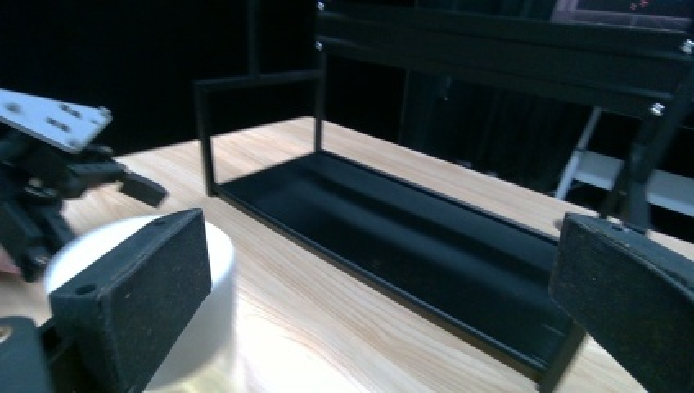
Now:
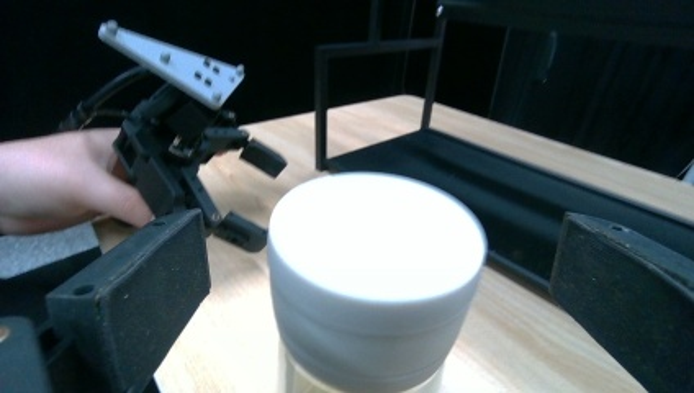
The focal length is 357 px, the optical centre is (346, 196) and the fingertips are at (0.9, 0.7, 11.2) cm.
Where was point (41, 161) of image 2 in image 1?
out of view
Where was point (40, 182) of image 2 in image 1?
out of view
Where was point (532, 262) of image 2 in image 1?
[387, 269]
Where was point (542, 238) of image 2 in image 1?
[403, 248]
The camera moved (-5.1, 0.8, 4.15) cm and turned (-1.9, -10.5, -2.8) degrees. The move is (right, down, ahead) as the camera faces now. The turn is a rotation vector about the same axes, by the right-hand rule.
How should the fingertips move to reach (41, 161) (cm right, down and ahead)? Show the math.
Match in image 1: out of view, so can't triangulate
Depth ≈ 23.1 cm
Right of the camera ≈ -19.9 cm
Down from the camera ≈ -2.3 cm
From the fingertips = (right, down, depth) − fingertips = (-19.9, -2.3, 23.1) − (0.9, 0.7, 11.2) = (-20.8, -3.0, 11.9) cm
Between the fingers? no
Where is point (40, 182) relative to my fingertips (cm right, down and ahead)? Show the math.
Match in image 1: out of view, so can't triangulate
Depth ≈ 23.0 cm
Right of the camera ≈ -20.0 cm
Down from the camera ≈ -0.9 cm
From the fingertips = (right, down, depth) − fingertips = (-20.0, -0.9, 23.0) − (0.9, 0.7, 11.2) = (-20.9, -1.6, 11.8) cm
Between the fingers? no
